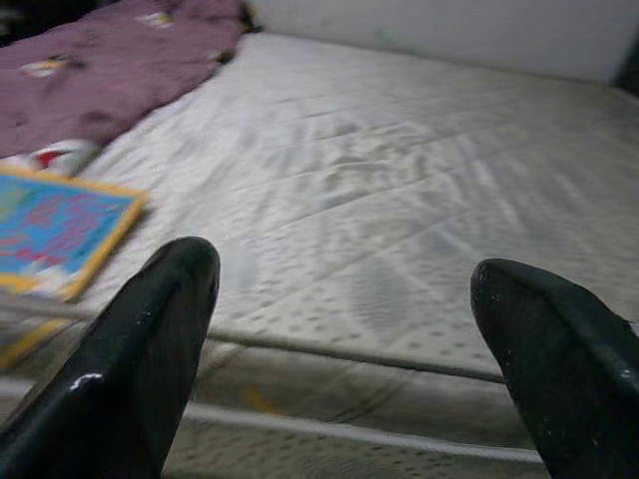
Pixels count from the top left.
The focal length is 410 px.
1. How far apart are pixel x=325, y=295 and pixel x=496, y=254 in real space, point to point?
Around 22.3 centimetres
2. Can you tell if pixel x=142, y=33 is more than 200 centimetres away from the camera? Answer yes or no.
No
3. What depth does the camera see pixel x=496, y=254 at?
Around 47.4 centimetres
4. Is the gap between the camera and pixel x=107, y=112 smaller than 91 centimetres? Answer yes or no.
Yes
5. need distance pixel x=400, y=446 to pixel x=94, y=222
Around 36.0 centimetres
6. Checking: how far is pixel x=325, y=295 from my camera right now?
Around 38.3 centimetres
